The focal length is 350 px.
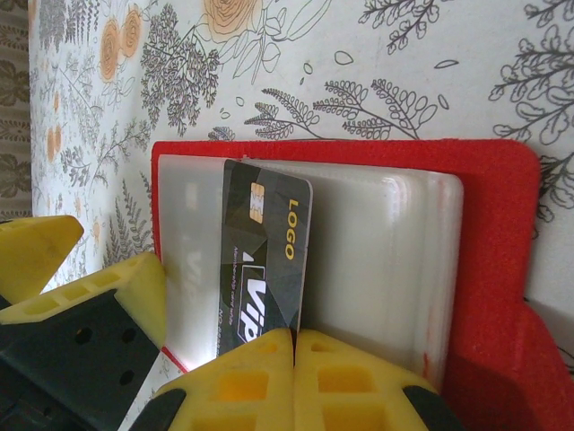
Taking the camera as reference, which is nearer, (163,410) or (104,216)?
(163,410)

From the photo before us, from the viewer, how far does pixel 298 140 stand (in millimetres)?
108

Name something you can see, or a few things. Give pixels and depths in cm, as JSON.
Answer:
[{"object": "dark credit card", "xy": [265, 260], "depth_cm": 9.7}, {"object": "red card holder", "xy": [489, 269], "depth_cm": 6.8}]

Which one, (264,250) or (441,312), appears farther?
(264,250)

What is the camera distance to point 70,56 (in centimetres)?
31.6

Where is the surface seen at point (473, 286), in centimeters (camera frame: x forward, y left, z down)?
(7.0, -3.7, 1.4)

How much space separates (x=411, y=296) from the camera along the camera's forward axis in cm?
7.2

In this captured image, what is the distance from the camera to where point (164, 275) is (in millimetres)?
162

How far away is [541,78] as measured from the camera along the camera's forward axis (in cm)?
6.3

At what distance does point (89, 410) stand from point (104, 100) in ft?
0.67

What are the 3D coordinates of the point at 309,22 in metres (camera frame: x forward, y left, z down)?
(0.103, -0.006, -0.057)

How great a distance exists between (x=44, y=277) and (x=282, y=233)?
199mm

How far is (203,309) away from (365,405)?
8.7 cm

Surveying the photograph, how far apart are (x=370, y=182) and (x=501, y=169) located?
0.081 ft

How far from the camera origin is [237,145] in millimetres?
126

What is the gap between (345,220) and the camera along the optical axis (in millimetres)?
82

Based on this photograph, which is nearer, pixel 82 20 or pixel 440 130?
pixel 440 130

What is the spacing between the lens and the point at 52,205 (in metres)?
0.39
